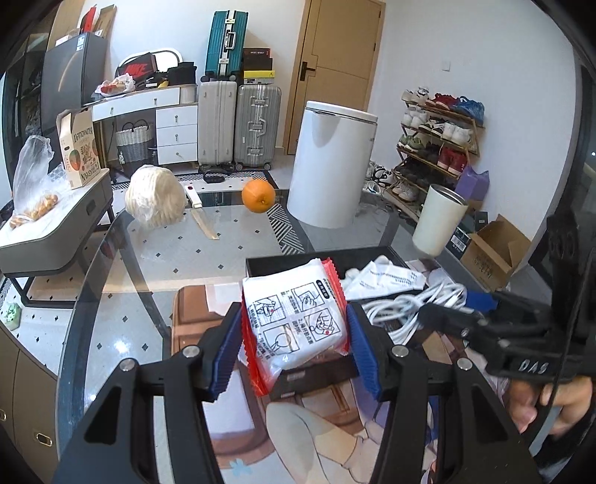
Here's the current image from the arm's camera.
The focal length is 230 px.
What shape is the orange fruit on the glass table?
Round, like a ball

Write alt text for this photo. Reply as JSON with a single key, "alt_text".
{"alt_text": "A gripper holds a white and red packet above a glass table in a room with suitcases, a desk and a shoe rack."}

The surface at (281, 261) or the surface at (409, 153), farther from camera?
the surface at (409, 153)

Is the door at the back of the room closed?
Yes, it's closed

